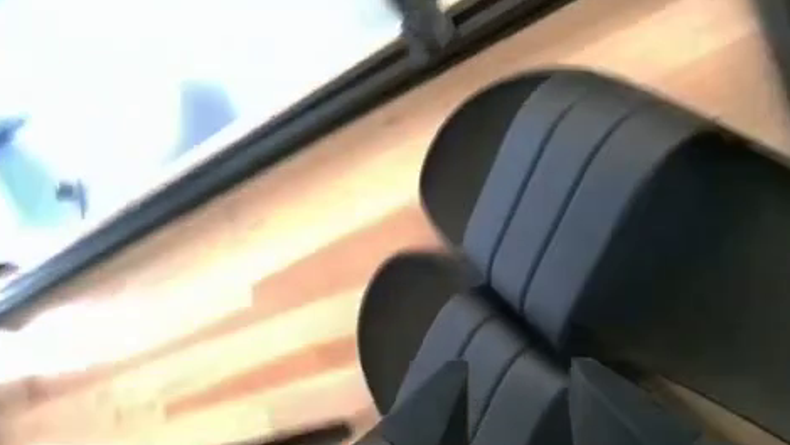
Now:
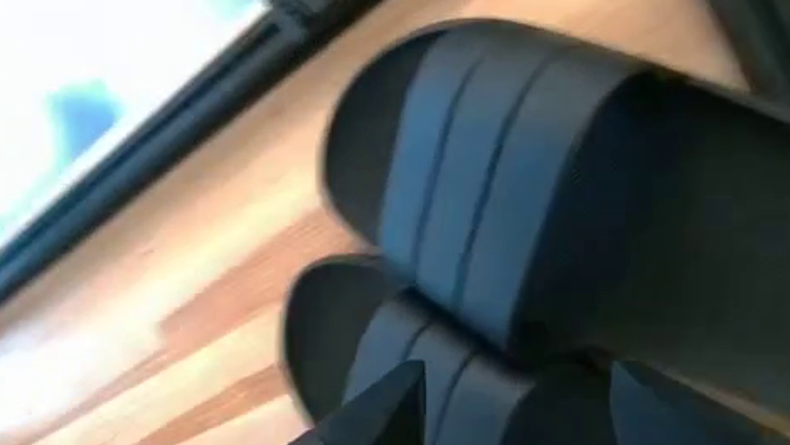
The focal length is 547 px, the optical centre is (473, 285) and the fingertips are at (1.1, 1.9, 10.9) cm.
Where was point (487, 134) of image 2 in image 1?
[570, 167]
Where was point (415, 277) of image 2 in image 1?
[489, 276]
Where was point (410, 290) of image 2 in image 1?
[481, 287]
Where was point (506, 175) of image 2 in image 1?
[580, 200]
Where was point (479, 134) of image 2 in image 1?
[562, 166]
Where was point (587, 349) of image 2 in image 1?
[624, 363]
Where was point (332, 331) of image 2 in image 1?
[406, 313]
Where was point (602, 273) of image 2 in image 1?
[648, 297]
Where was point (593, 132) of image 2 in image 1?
[658, 176]
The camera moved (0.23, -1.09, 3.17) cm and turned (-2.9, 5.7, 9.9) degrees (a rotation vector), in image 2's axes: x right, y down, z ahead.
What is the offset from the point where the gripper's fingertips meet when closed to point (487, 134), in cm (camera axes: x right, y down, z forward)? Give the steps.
In image 1: (570, 167)
Lens distortion: small
Corrected for the turn = (570, 167) rotated by (2.9, -5.7, -9.9) degrees = (492, 129)
Disparity in x = 492 - 487 = 5 px, too small to triangulate
Estimated depth: about 15.9 cm
Right of the camera = (x - centre x) * depth / focal length = (487 - 473) * 15.9 / 547 = 0.4 cm
Down from the camera = (y - centre y) * depth / focal length = (134 - 285) * 15.9 / 547 = -4.4 cm
From the fingertips = (right, down, depth) - fingertips = (0.4, -4.4, 15.9) - (1.1, 1.9, 10.9) = (-0.7, -6.3, 5.0) cm
Between the fingers? no
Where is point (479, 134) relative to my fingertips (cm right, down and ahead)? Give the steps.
In image 1: (562, 166)
Lens distortion: small
Corrected for the turn = (562, 166) rotated by (2.9, -5.7, -9.9) degrees = (484, 129)
Disparity in x = 484 - 479 = 5 px, too small to triangulate
Estimated depth: about 16.2 cm
Right of the camera = (x - centre x) * depth / focal length = (479 - 473) * 16.2 / 547 = 0.2 cm
Down from the camera = (y - centre y) * depth / focal length = (134 - 285) * 16.2 / 547 = -4.5 cm
From the fingertips = (right, down, depth) - fingertips = (0.2, -4.5, 16.2) - (1.1, 1.9, 10.9) = (-0.9, -6.4, 5.3) cm
Between the fingers? no
